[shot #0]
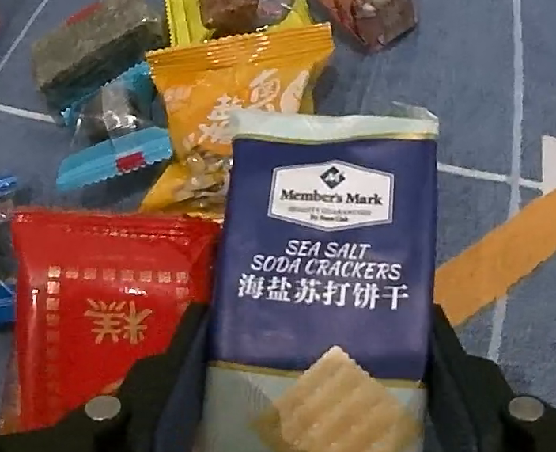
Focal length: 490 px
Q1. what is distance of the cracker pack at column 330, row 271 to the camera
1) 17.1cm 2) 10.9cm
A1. 2)

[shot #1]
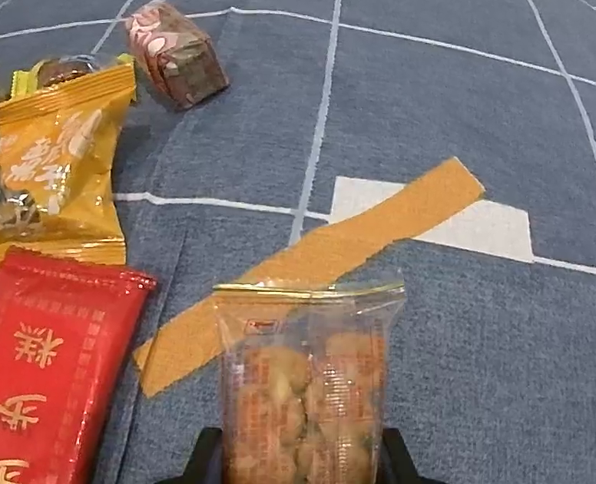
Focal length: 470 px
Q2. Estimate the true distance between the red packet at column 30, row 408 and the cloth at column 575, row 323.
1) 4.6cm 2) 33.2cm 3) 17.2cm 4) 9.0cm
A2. 3)

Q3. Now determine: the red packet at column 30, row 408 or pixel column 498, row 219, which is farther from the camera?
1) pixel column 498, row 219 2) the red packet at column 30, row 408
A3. 1)

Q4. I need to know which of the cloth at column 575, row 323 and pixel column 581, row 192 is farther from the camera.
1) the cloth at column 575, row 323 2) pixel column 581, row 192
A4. 2)

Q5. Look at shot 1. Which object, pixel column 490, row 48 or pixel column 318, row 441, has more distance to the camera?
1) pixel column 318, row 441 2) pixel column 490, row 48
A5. 2)

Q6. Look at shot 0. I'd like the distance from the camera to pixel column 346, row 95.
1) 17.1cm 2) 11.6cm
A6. 1)

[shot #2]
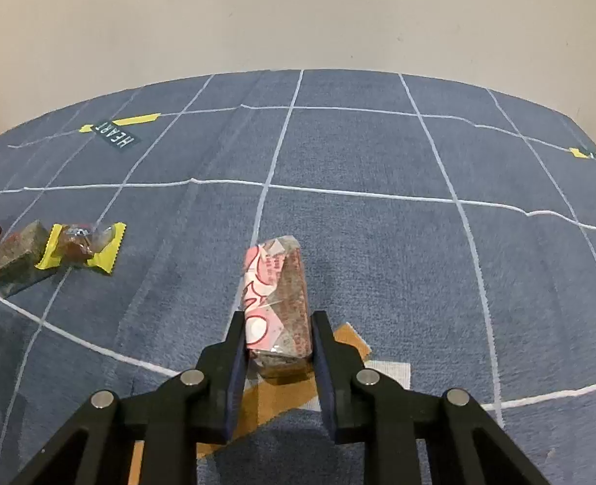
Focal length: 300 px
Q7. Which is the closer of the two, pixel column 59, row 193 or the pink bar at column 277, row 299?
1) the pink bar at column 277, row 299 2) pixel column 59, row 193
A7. 1)

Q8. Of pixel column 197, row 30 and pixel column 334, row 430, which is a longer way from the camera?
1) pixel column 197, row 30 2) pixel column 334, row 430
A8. 1)

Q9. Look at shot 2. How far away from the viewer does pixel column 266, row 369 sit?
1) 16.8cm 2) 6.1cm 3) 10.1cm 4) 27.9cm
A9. 3)

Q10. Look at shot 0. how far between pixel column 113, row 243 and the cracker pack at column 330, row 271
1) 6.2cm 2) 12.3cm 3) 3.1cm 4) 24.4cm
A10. 1)

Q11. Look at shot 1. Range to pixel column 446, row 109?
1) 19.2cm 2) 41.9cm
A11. 1)

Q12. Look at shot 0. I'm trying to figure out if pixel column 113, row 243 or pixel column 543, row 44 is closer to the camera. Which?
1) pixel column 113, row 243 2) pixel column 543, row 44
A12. 1)

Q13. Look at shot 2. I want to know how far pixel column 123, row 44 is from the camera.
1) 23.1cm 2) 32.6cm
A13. 2)

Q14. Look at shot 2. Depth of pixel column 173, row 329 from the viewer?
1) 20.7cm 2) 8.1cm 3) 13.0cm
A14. 3)

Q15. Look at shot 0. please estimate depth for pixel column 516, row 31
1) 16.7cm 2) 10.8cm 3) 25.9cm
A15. 1)

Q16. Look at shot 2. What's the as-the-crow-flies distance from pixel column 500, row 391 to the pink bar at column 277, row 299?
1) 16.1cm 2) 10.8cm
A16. 2)

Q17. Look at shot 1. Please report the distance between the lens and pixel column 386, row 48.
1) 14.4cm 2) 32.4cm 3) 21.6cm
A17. 3)

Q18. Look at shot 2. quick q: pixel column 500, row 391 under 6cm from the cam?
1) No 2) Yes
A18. 1)

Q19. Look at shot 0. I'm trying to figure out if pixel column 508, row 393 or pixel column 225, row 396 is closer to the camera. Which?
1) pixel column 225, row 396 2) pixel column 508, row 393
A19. 2)

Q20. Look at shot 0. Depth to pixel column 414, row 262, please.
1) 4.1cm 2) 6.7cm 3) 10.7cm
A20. 3)

